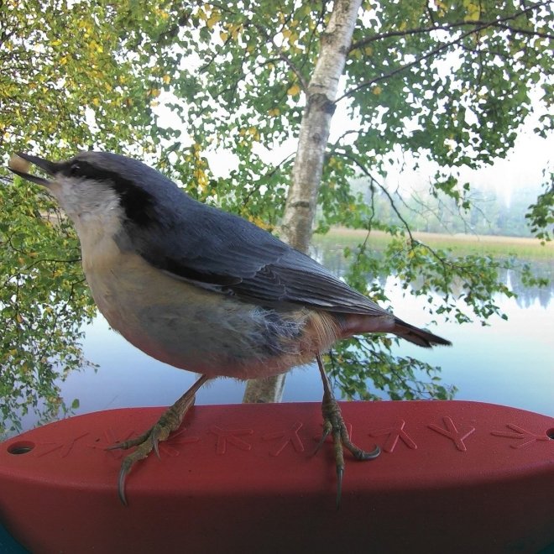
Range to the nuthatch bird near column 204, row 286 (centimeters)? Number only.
18
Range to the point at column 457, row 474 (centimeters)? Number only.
18
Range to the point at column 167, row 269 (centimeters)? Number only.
18
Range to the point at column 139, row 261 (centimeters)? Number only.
18
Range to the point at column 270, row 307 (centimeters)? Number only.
19
